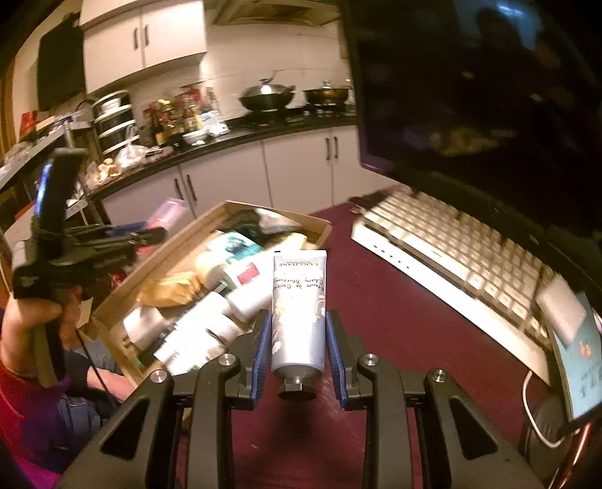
<question>How much deeper does the point at (340, 73) sit in the image than the pale hand cream tube at (299, 301)? Answer in a sentence.</question>
<answer>The point at (340, 73) sits 1.251 m further back.</answer>
<question>What's the distance to the point at (334, 334) from the camera position? Tell me briefly.</question>
<answer>Estimated at 0.099 m.</answer>
<question>What's the front-to-back distance from the point at (334, 392) to the point at (292, 93), relative to the camera? Answer in a sentence.</question>
<answer>My estimate is 0.849 m.</answer>
<question>How far away does the point at (444, 160) sit from the point where this was shot? Tell me briefly.</question>
<answer>Roughly 0.280 m from the viewpoint.</answer>
<question>closer one? the point at (375, 111) / the point at (279, 438)
Answer in a sentence.</question>
<answer>The point at (279, 438) sits closer.</answer>
